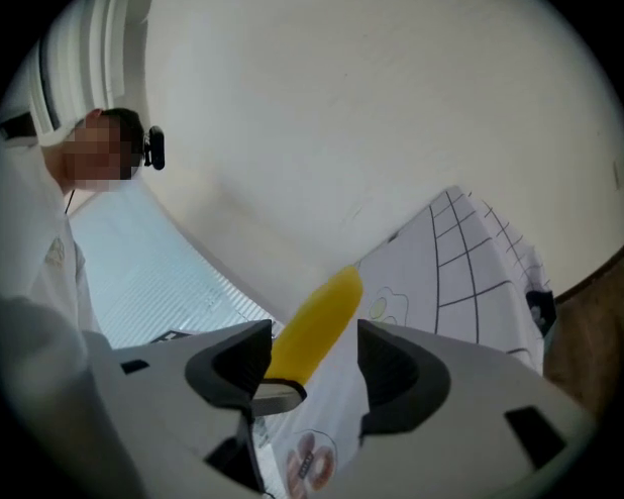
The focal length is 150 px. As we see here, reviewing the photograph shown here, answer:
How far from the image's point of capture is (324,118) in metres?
0.300

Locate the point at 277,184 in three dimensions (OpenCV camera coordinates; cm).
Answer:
(-12.4, -23.3, 51.3)

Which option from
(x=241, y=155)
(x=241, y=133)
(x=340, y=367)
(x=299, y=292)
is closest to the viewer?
(x=340, y=367)

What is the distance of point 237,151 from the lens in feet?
1.609

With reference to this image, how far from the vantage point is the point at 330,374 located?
0.259 m

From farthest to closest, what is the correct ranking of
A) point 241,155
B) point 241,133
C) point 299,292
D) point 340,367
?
point 299,292
point 241,155
point 241,133
point 340,367

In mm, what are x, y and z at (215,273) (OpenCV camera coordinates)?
(-436, 108, 621)

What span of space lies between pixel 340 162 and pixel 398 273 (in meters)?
0.302

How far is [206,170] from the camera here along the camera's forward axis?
0.663m

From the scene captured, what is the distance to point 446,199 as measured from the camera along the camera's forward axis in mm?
246

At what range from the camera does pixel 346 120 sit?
282mm

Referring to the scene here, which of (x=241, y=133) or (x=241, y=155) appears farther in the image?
(x=241, y=155)

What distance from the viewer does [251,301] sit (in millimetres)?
594

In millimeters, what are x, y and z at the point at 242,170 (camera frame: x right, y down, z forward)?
(-279, -319, 544)

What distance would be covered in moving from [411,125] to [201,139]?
0.831m

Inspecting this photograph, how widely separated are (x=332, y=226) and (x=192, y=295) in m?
0.650

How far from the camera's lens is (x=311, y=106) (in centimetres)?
29.0

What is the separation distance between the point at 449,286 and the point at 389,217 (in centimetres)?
27.8

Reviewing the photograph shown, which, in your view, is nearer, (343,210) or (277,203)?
(343,210)

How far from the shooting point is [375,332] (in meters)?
0.072

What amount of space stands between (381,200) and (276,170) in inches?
13.72

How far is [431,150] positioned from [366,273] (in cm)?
35.2

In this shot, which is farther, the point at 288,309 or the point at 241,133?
the point at 288,309
